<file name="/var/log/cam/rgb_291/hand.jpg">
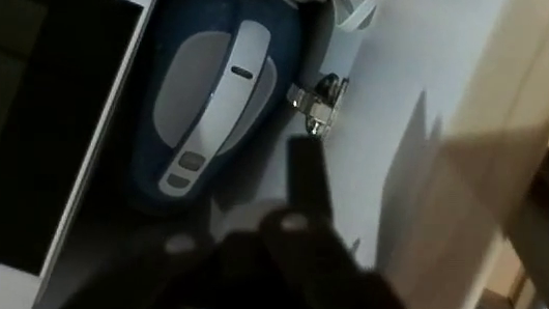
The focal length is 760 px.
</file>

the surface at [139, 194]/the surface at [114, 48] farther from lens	The surface at [139, 194].
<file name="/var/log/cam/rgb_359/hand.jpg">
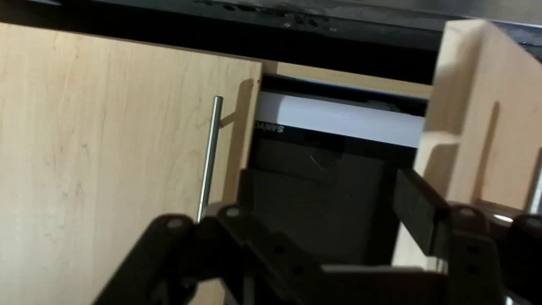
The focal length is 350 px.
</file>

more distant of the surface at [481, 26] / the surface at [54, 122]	The surface at [54, 122].
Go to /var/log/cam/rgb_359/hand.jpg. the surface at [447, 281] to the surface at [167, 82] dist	42.3 cm.
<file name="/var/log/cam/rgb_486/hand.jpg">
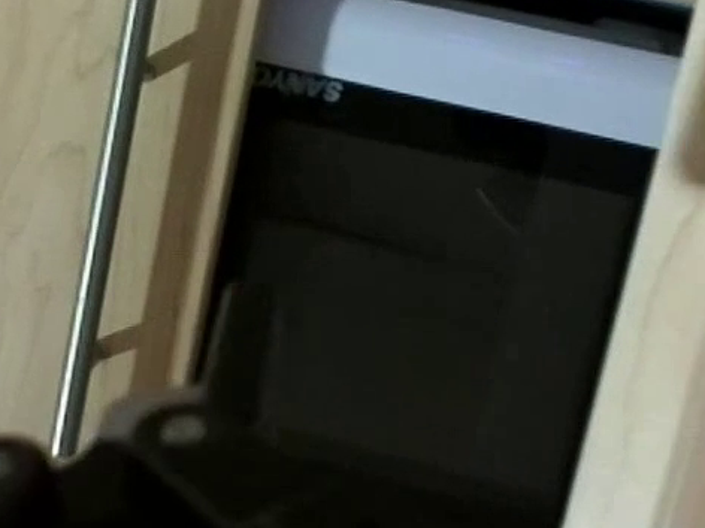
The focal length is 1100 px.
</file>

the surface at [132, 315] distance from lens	48.3 cm.
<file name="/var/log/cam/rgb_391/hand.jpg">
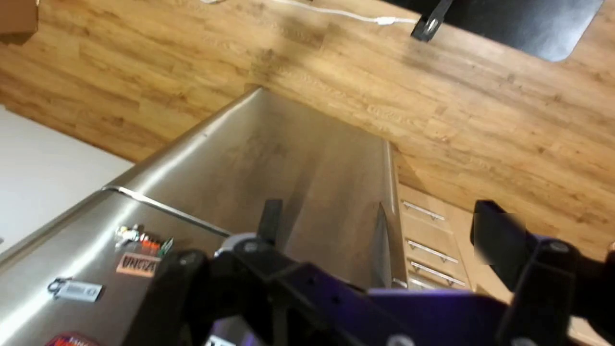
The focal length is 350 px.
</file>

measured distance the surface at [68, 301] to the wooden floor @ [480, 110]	151.4 cm.
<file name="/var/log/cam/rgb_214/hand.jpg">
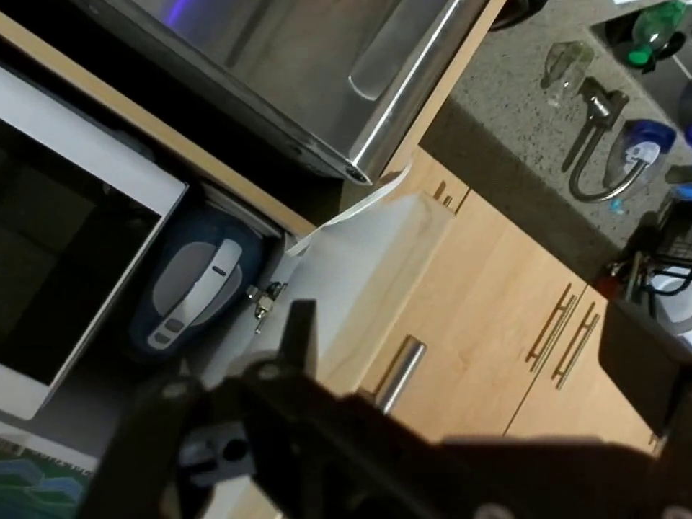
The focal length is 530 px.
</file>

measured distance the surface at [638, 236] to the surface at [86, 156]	194.7 cm.
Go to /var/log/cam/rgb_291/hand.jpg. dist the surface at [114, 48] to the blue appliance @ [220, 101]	12.4 cm.
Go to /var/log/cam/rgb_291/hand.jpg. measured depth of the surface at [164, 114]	62.0 cm.
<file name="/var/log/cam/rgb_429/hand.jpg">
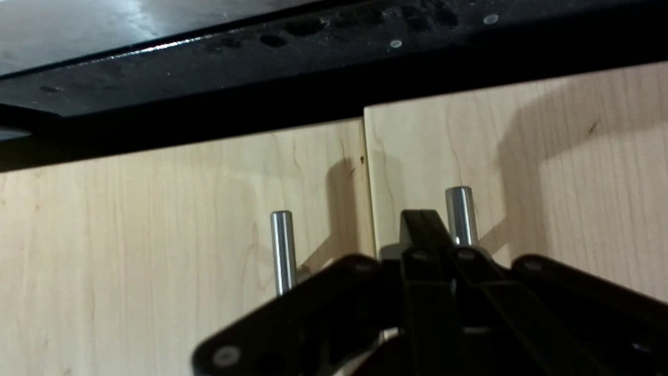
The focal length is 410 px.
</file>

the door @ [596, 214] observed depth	18.9 cm.
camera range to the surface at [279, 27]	24.7 cm.
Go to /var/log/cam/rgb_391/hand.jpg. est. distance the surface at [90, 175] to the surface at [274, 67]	103.5 cm.
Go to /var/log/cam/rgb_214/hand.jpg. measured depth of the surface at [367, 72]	49.4 cm.
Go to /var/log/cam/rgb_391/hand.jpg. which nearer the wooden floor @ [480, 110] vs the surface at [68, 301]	The surface at [68, 301].
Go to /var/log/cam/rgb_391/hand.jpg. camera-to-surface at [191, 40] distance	159.9 cm.
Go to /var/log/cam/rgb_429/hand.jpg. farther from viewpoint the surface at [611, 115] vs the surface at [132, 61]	The surface at [132, 61].
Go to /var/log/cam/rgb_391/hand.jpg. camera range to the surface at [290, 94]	161.9 cm.
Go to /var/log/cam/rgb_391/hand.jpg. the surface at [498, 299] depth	111.3 cm.
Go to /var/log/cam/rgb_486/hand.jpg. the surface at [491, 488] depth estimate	52.5 cm.
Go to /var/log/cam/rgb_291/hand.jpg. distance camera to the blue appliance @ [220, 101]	61.0 cm.
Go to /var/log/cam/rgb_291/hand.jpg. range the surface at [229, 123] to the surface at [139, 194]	10.6 cm.
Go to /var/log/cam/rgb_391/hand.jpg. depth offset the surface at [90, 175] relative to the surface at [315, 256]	93.0 cm.
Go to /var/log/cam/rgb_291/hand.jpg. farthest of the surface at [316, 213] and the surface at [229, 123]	The surface at [229, 123].
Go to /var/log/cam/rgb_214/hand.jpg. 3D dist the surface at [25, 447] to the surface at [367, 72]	55.6 cm.
